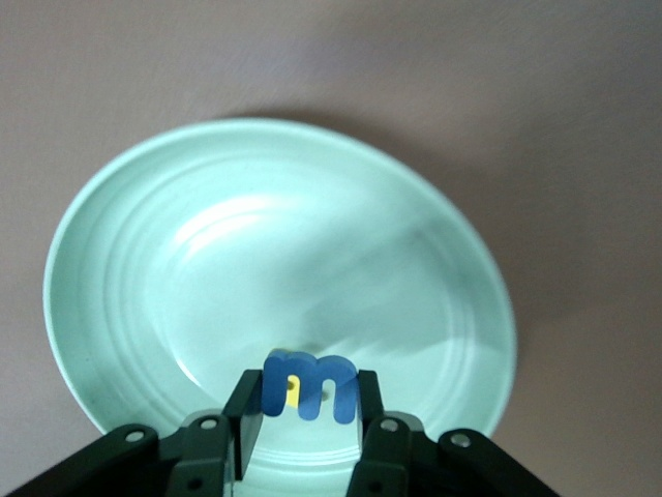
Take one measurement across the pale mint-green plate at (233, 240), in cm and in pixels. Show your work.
Actual size ≈ 17.9 cm
Opposite edges: (46, 274), (502, 281)
Apparent size = √((502 - 46)² + (281 - 274)²) = 456 px
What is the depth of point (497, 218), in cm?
16.2
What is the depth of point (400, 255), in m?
0.167
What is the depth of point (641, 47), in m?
0.135
